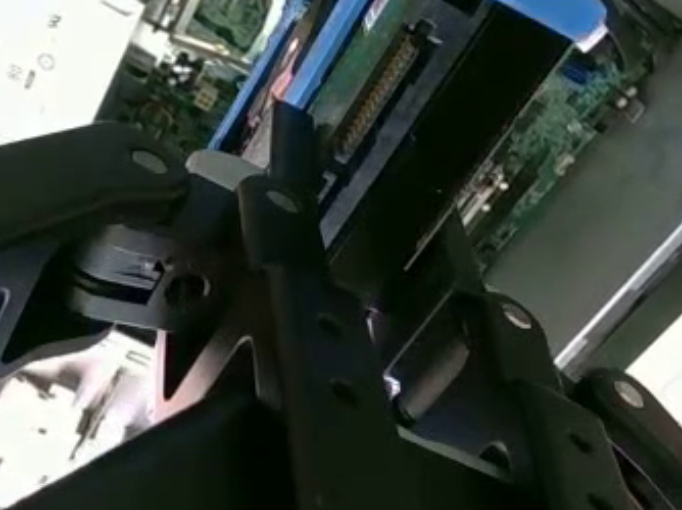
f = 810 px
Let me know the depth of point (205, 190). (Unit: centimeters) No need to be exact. 12 cm.
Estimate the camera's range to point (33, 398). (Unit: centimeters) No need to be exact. 59 cm.
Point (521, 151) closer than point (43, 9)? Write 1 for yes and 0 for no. 0
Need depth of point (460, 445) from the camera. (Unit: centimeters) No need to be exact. 11 cm.
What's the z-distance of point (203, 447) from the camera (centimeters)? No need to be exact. 8 cm.
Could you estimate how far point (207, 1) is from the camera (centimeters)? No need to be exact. 43 cm.
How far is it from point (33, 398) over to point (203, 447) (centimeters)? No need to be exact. 56 cm.
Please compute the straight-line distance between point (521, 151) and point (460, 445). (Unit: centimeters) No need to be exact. 39 cm.
